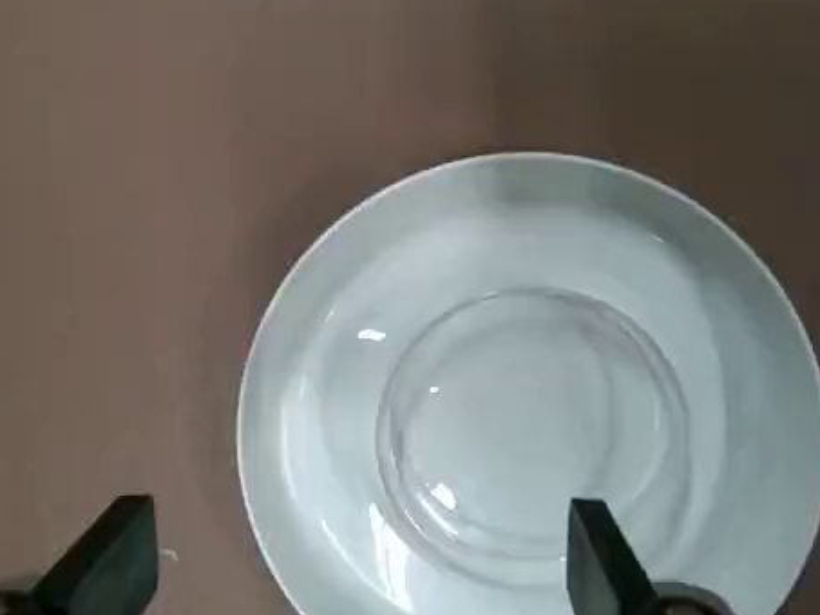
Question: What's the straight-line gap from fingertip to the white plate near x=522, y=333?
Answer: 9.7 centimetres

